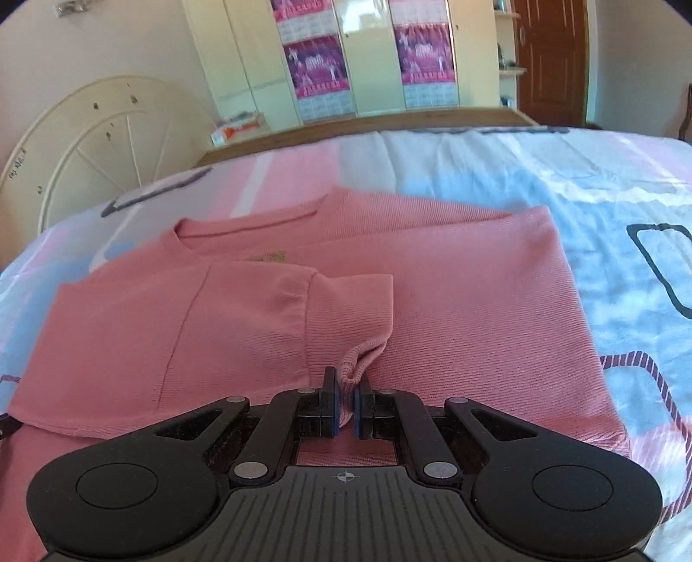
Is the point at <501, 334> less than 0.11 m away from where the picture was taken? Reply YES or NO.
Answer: NO.
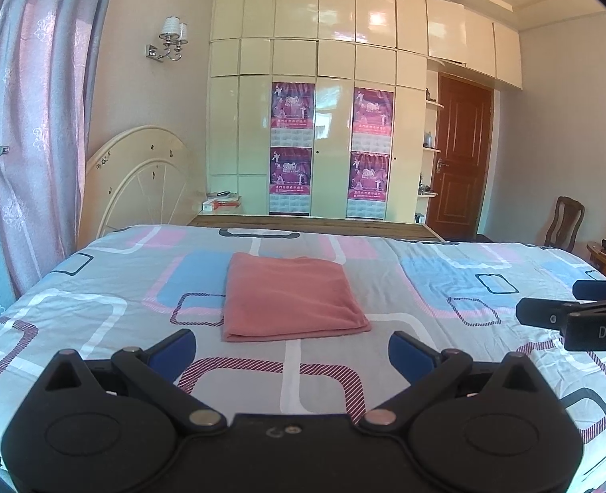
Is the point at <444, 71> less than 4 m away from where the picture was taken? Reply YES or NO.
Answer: YES.
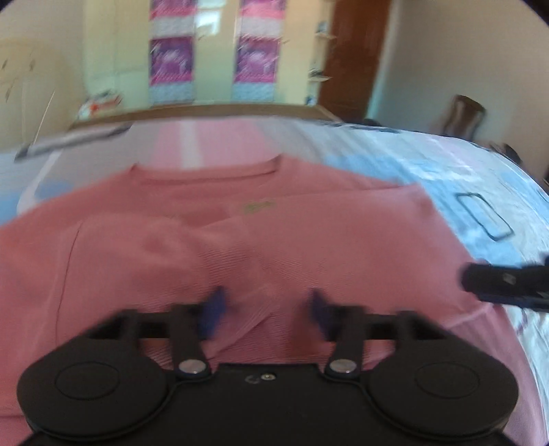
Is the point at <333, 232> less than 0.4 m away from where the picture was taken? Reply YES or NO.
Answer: YES.
